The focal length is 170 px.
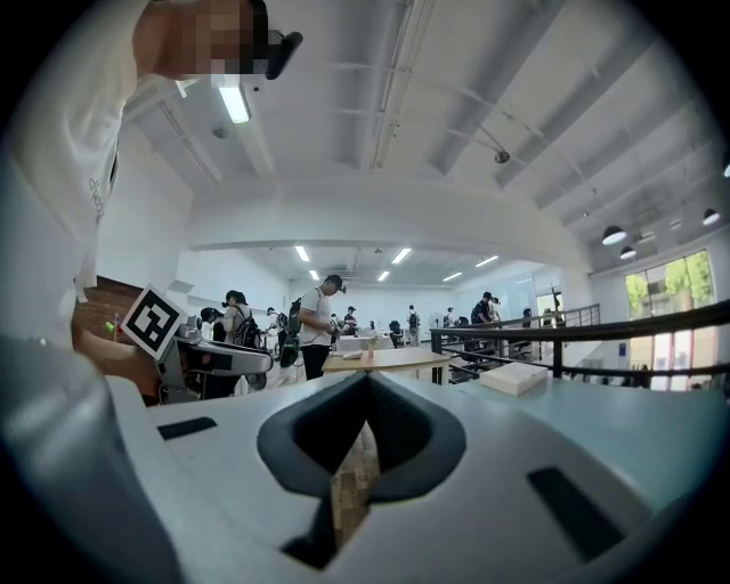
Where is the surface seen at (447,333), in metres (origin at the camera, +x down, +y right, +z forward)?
(0.497, 0.882, 1.789)

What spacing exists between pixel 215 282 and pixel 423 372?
4514 mm

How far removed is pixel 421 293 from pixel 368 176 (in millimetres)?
4052

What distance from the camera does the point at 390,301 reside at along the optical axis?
5353 mm

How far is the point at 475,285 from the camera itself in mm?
5520

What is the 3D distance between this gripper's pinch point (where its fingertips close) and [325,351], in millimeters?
1833

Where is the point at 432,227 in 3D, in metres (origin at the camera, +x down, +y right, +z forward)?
(-0.885, 0.934, 2.338)

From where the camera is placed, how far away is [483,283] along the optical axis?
5.09 m

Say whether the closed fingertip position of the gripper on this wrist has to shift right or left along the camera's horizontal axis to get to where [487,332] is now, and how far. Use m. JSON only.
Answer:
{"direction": "right", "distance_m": 0.972}

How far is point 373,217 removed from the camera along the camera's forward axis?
86.71 inches

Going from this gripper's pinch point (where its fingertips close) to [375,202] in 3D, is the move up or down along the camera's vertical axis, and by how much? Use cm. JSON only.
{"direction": "up", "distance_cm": 125.2}

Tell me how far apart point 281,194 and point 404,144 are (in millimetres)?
1915

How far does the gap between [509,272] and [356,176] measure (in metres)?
5.31

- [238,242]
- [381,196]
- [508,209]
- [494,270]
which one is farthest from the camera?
[494,270]

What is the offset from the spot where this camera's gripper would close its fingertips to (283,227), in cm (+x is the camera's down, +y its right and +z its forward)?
(-82.1, -105.2, 187.0)

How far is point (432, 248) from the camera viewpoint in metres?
2.38

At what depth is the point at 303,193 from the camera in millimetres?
2108

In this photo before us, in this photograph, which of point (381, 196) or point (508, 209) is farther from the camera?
point (508, 209)

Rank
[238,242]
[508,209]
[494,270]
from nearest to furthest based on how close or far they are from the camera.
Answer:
[238,242], [508,209], [494,270]

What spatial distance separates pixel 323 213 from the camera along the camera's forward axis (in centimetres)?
209.3

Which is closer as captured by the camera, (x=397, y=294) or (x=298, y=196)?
(x=298, y=196)

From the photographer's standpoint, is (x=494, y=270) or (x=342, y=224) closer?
(x=342, y=224)

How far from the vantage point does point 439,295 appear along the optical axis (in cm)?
556.0

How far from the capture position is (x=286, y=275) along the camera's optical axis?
5.65 meters

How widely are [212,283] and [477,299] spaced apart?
22.941 feet

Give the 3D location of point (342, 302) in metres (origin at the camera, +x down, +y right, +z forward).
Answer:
(0.422, -0.760, 5.148)

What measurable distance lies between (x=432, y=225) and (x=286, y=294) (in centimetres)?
496.4
